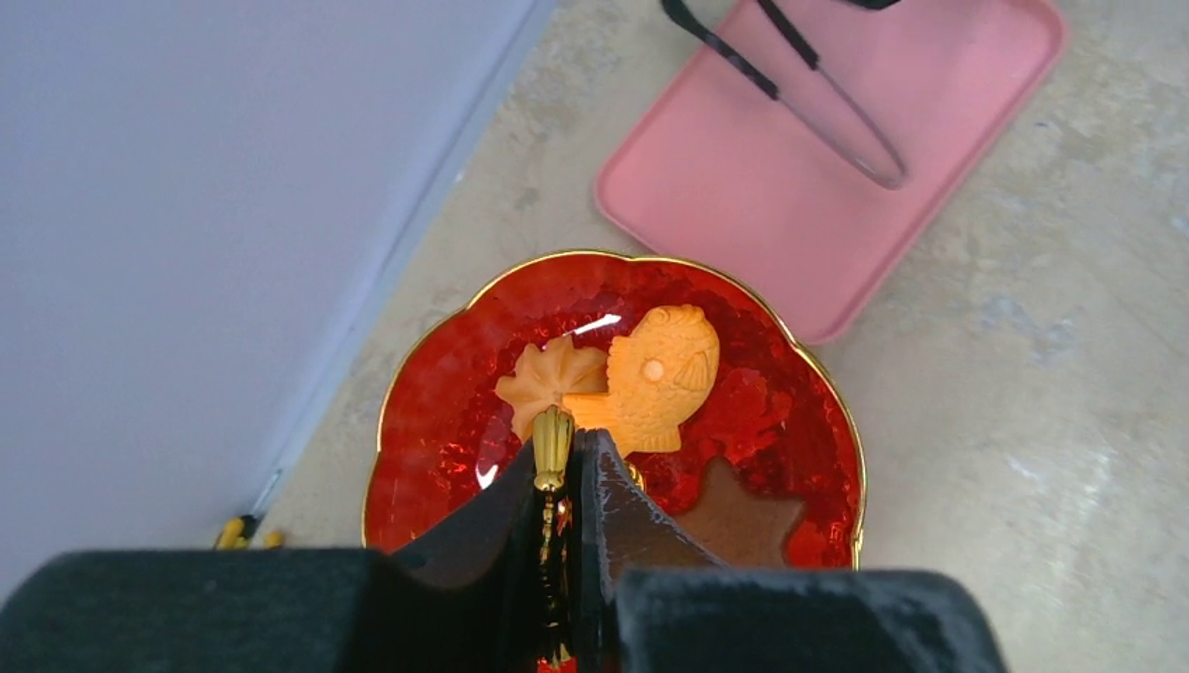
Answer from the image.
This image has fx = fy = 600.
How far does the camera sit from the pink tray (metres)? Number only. 0.460
